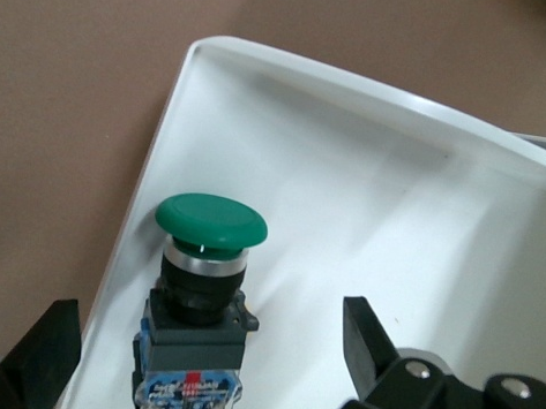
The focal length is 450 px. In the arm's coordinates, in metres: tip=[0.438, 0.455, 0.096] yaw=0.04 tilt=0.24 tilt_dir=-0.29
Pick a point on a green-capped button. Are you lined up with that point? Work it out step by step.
Green-capped button: at (202, 304)
Spot straight below the gripper: (211, 305)
Error right in the image ≈ -0.006 m
Error up in the image ≈ 0.012 m
Image right, in the arm's axes = (cos(yaw), sin(yaw)) = (cos(0.04), sin(0.04)) = (0.999, 0.040)
Image up, in the arm's axes = (-sin(yaw), cos(yaw)) = (-0.040, 0.999)
Move = error right · image right + error up · image up = -0.006 · (0.999, 0.040) + 0.012 · (-0.040, 0.999) = (-0.006, 0.012) m
Goal = tip + move = (0.438, 0.455) + (-0.006, 0.012) = (0.432, 0.467) m
Distance to move = √((-0.006)² + 0.012²) = 0.013 m
Lined up (within 0.02 m)? 0.013 < 0.02, so yes
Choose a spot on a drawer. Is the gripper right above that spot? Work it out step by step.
Drawer: at (352, 91)
Spot straight below the gripper: (211, 305)
Error right in the image ≈ 0.041 m
Error up in the image ≈ 0.079 m
Image right, in the arm's axes = (cos(yaw), sin(yaw)) = (cos(0.04), sin(0.04)) = (0.999, 0.040)
Image up, in the arm's axes = (-sin(yaw), cos(yaw)) = (-0.040, 0.999)
Move = error right · image right + error up · image up = 0.041 · (0.999, 0.040) + 0.079 · (-0.040, 0.999) = (0.038, 0.081) m
Goal = tip + move = (0.438, 0.455) + (0.038, 0.081) = (0.476, 0.536) m
Distance to move = √(0.038² + 0.081²) = 0.089 m
Lined up (within 0.02 m)? 0.089 ≥ 0.02, so no
